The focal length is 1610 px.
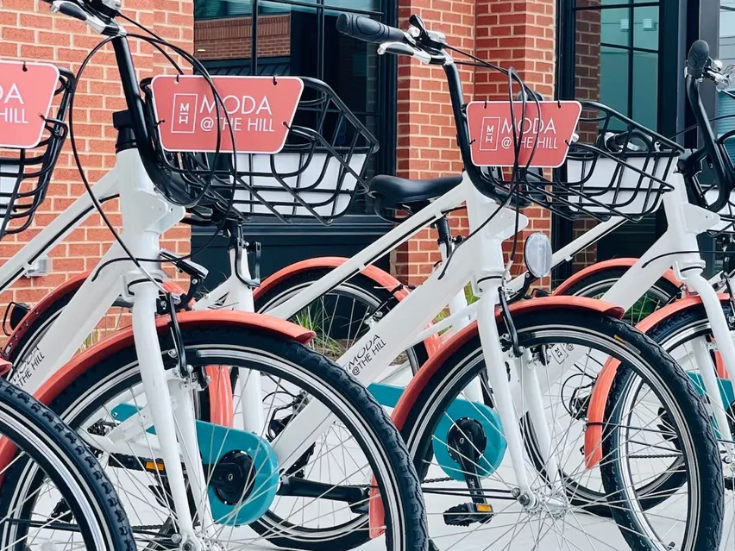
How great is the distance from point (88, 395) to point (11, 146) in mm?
517

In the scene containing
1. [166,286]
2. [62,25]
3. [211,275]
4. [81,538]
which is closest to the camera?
[81,538]

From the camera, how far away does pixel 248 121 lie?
2.95 meters

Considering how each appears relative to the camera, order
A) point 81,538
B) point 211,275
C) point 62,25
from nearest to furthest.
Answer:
point 81,538 → point 62,25 → point 211,275

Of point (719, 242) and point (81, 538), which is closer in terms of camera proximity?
point (81, 538)

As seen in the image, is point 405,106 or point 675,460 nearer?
point 675,460

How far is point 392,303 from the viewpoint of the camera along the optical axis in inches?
183

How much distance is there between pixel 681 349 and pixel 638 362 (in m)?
0.73

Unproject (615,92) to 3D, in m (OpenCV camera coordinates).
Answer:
(1.69, -1.25, 10.92)

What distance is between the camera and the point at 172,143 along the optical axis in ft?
9.79

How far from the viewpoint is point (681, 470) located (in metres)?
3.80

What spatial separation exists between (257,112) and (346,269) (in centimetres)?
102

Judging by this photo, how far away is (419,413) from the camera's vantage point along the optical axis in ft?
11.1

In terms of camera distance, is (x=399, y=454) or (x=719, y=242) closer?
(x=399, y=454)

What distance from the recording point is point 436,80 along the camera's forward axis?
10.2 metres

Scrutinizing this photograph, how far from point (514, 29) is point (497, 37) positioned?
0.44ft

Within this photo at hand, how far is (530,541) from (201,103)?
6.20ft

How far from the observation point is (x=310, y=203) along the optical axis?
310 cm

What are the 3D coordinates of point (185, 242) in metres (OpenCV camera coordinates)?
(-0.92, -0.17, 8.21)

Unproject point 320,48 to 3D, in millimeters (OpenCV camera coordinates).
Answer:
(-278, -1344, 9553)

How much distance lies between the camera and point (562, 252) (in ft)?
14.3

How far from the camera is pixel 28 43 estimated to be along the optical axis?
731 cm

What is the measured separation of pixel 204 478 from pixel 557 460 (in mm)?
880
